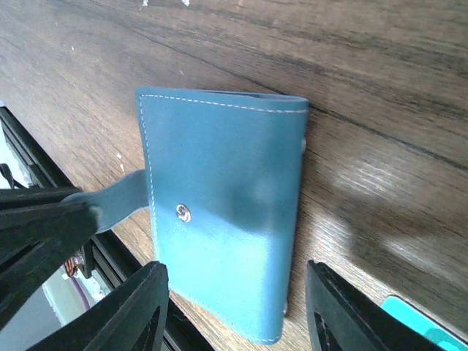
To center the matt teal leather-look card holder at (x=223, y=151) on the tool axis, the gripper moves 0.2in to the left and 1.4in up.
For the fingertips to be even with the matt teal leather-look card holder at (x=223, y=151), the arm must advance 1.0in.
